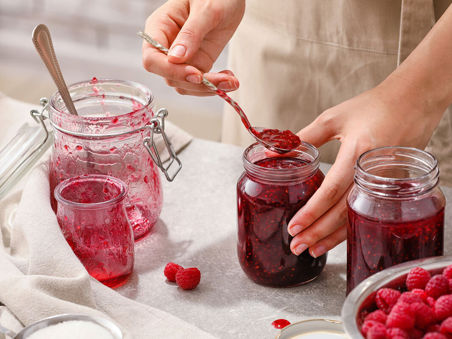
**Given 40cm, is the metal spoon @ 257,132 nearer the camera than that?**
no

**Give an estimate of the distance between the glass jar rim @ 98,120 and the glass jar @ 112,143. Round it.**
Best guess: 3cm.

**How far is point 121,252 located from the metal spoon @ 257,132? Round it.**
14cm or so.

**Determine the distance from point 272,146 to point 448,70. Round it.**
Just about 16cm.

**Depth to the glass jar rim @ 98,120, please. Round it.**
Estimated at 73cm.

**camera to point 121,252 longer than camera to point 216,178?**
no

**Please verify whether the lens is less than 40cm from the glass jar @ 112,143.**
no

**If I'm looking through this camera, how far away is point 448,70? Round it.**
75cm.

